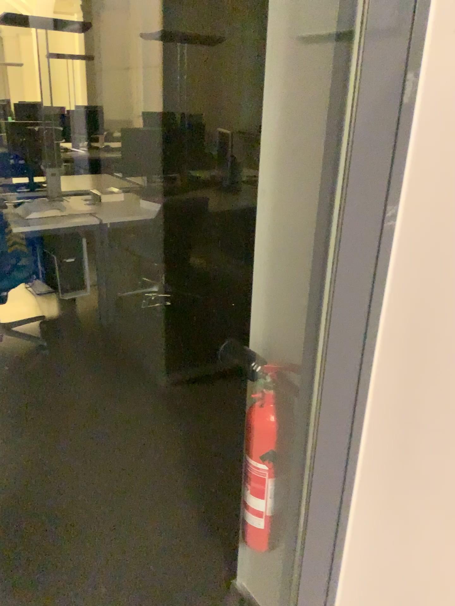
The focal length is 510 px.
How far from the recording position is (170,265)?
358 cm

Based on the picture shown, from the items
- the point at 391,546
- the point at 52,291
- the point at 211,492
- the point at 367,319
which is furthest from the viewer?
the point at 52,291

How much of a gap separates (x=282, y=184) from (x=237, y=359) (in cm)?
213

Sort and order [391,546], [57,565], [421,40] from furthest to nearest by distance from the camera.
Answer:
[57,565], [391,546], [421,40]

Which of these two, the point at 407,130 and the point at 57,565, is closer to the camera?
the point at 407,130

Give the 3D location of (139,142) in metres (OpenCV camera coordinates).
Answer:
(-0.66, -1.18, 3.86)

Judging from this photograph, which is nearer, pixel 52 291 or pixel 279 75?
pixel 279 75

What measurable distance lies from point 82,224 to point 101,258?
0.82ft

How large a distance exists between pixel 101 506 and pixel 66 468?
0.29m

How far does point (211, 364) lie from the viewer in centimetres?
303

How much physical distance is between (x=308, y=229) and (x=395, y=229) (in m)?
0.22

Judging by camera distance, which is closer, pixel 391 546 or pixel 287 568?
pixel 391 546

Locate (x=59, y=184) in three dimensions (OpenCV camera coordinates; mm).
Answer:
(-1337, -894, 4039)

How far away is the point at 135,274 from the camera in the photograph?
12.8 ft

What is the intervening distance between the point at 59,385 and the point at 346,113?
2425mm

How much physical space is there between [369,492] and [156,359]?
7.13ft

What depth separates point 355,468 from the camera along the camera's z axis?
102cm

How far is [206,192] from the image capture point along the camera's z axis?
4.38m

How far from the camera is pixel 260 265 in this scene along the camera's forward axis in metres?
1.16

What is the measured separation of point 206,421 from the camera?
2490 mm

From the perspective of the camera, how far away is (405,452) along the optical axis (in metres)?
0.91

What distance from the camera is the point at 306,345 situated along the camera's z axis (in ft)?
2.86

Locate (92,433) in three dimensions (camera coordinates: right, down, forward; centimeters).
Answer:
(-63, 64, 236)
